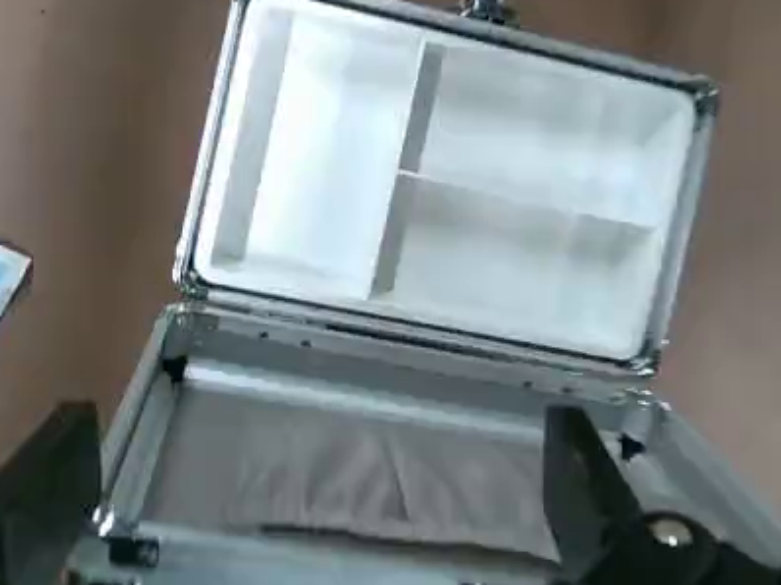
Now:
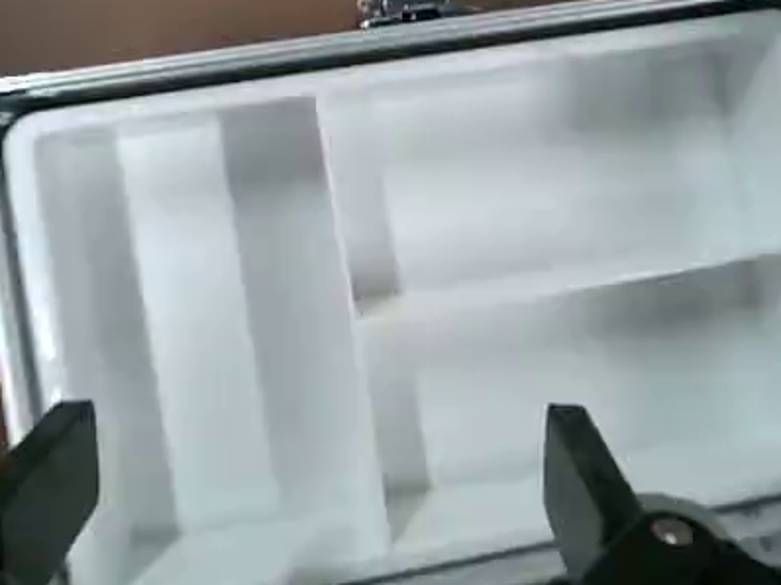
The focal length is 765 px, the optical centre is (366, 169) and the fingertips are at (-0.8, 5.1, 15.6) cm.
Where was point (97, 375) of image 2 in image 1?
[241, 154]
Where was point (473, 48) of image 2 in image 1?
[521, 50]
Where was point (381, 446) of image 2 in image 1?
[380, 249]
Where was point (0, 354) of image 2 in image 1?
[206, 127]
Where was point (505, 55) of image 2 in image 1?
[537, 62]
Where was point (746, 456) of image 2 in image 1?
[577, 331]
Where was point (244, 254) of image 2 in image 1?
[339, 115]
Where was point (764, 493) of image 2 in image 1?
[579, 350]
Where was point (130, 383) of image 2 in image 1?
[253, 164]
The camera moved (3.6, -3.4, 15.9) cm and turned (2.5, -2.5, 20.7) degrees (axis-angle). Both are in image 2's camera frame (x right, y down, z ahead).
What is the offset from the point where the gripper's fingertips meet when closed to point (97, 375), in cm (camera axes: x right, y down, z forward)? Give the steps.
Same point in image 1: (241, 154)
Lens distortion: small
Without the rotation = (241, 154) rotated by (-2.5, 2.5, -20.7) degrees = (283, 226)
Disparity in x = 283 − 97 = 186 px
Pixels from centre = 283 − 366 = -83 px
Depth = (focal length × move right − pixels from centre × move ahead) / disparity = (765 × 3.6 − (-83) × 15.9) / 186 = (2754 − (-1319.7)) / 186 = 4073.7 / 186 = 21.9 cm
Right of the camera = (x − centre x) × depth / focal length = (97 − 366) × 21.9 / 765 = -7.7 cm
Down from the camera = (y − centre y) × depth / focal length = (375 − 169) × 21.9 / 765 = 5.9 cm
From the fingertips = (right, down, depth) − fingertips = (-7.7, 5.9, 21.9) − (-0.8, 5.1, 15.6) = (-6.9, 0.8, 6.3) cm
Is that point where the fingertips would close? no
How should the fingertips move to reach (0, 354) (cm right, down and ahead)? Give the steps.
Same point in image 1: (206, 127)
Lens distortion: small
Without the rotation = (206, 127) rotated by (-2.5, 2.5, -20.7) degrees = (241, 213)
Disparity in x = 241 − 0 = 241 px
Pixels from centre = 241 − 366 = -125 px
Depth = (focal length × move right − pixels from centre × move ahead) / disparity = (765 × 3.6 − (-125) × 15.9) / 241 = (2754 − (-1987.5)) / 241 = 4741.5 / 241 = 19.7 cm
Right of the camera = (x − centre x) × depth / focal length = (0 − 366) × 19.7 / 765 = -9.4 cm
Down from the camera = (y − centre y) × depth / focal length = (354 − 169) × 19.7 / 765 = 4.8 cm
From the fingertips = (right, down, depth) − fingertips = (-9.4, 4.8, 19.7) − (-0.8, 5.1, 15.6) = (-8.6, -0.3, 4.1) cm
Is that point where the fingertips would close? no
